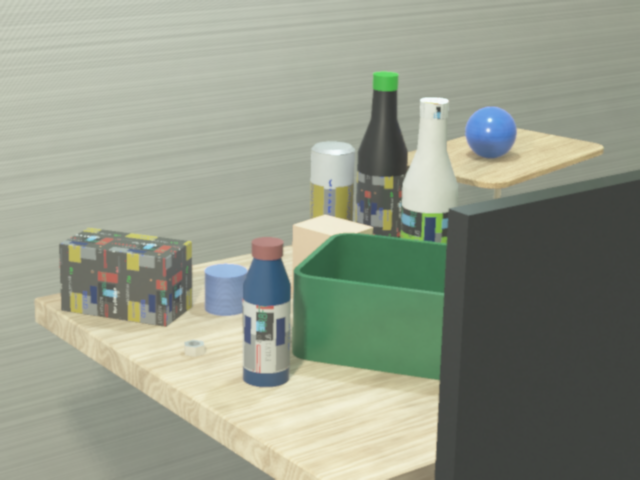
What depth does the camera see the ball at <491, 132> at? About 1.69 meters
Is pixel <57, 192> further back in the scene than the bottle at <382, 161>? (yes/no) Yes
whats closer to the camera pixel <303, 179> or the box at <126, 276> The box at <126, 276>
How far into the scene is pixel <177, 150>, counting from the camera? About 2.03 meters
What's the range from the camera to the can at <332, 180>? About 1.67 meters
